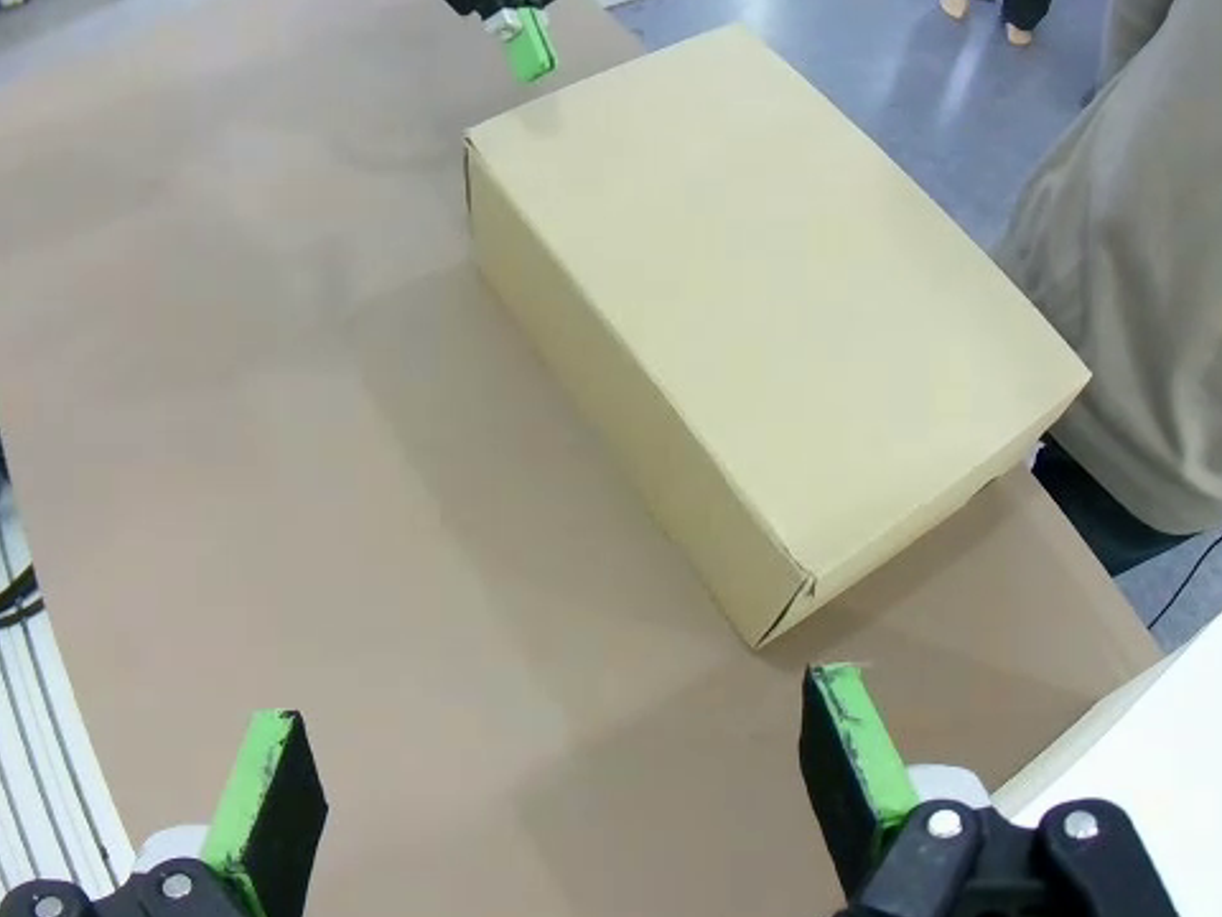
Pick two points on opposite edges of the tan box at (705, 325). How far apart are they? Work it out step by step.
Physical size ≈ 24.4 cm
Opposite edges: (585, 412), (908, 181)
Size in pixels = √((908 - 585)² + (412 - 181)²) = 397 px
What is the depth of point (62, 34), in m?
2.245
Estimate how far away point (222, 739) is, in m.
0.469
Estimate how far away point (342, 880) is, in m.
0.432
